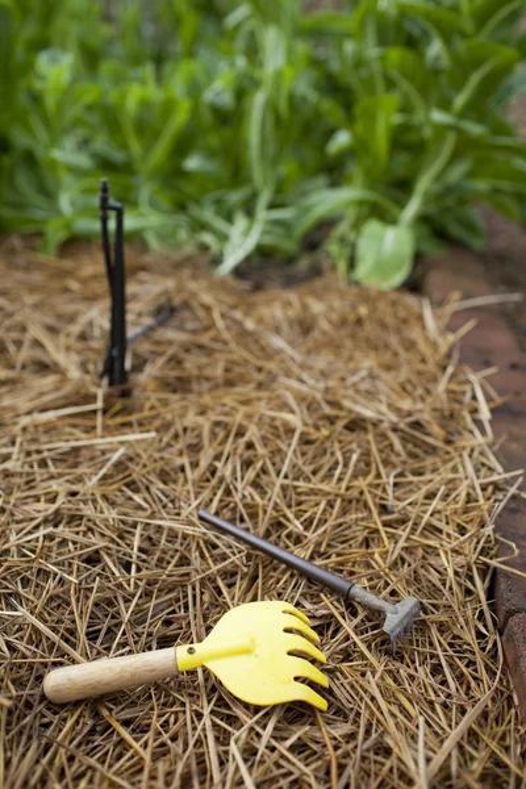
Q: Depth check: which is nearer the camera, the spot at (442, 176) or the irrigation dripper?
A: irrigation dripper
Q: In this picture, how far from the camera is the metal cultivator handle located at (329, 580)? (in centimetres) Digits only.
A: 77.8
Q: What's the camera's distance to the spot at (339, 314)? (in centimetres) Digits only.
A: 124.1
Q: What's the z-distance of the wooden handle located at (109, 675) from the camera? (in centimetres) Digits only.
A: 69.0
Q: Need depth of the garden tool located at (225, 651) from the camera. (in centimetres) Digits only.
A: 70.4
Q: Any idea how far the irrigation dripper located at (120, 293) is from the metal cultivator handle located at (329, 580)? (in centimetres) Digits only.
A: 37.5
